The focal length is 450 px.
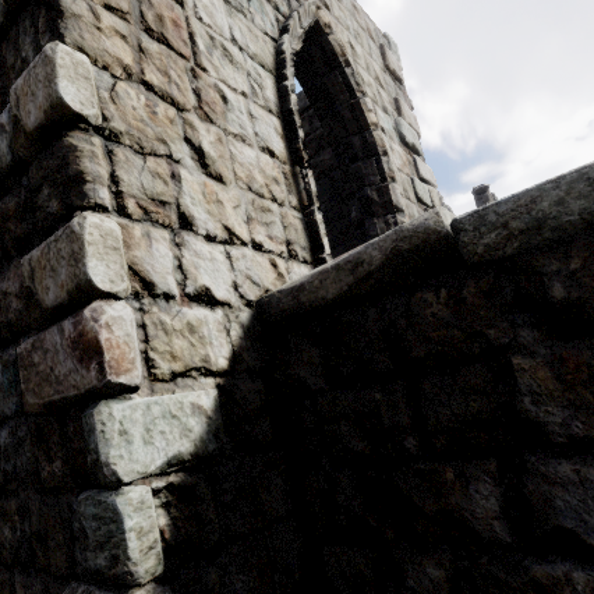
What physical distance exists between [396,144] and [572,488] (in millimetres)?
5293

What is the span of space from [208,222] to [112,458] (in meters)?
1.47

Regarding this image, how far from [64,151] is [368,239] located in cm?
376

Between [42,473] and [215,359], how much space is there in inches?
41.1

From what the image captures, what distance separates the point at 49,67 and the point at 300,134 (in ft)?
7.20

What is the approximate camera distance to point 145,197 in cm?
232

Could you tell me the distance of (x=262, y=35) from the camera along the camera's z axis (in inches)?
157

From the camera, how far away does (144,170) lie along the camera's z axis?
2375 millimetres

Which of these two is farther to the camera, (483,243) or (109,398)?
(483,243)

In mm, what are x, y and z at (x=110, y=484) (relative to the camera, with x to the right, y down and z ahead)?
(-758, 761, 1692)

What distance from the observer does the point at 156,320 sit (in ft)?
6.99

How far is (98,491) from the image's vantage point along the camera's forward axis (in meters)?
1.79

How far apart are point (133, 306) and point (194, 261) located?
526mm

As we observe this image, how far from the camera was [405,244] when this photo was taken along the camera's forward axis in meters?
2.26

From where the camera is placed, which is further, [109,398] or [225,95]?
[225,95]

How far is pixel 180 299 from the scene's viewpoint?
2.30 metres

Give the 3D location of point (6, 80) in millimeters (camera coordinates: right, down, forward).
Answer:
(-1627, -1196, 2497)

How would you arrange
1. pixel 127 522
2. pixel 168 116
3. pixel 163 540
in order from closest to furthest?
pixel 127 522 < pixel 163 540 < pixel 168 116

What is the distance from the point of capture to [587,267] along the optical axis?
6.12ft

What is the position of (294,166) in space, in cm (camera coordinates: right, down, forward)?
(-4, -104, 373)

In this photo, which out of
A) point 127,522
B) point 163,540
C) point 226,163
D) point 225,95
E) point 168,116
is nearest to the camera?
point 127,522

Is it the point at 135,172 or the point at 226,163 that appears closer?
the point at 135,172

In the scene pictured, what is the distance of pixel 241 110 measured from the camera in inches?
132
